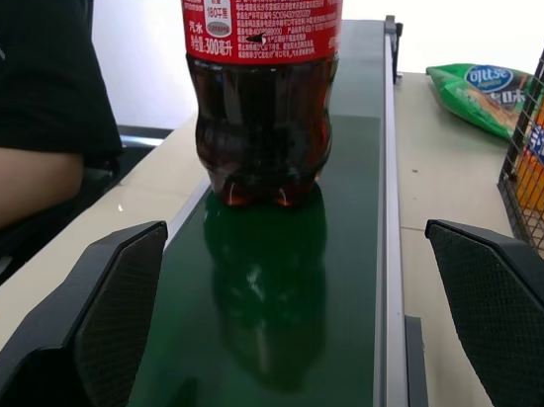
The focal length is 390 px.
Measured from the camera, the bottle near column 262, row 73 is 6 inches away.
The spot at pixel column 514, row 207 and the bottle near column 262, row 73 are 9 inches apart.
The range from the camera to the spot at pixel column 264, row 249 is 6 inches.
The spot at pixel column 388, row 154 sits 9 inches from the camera.
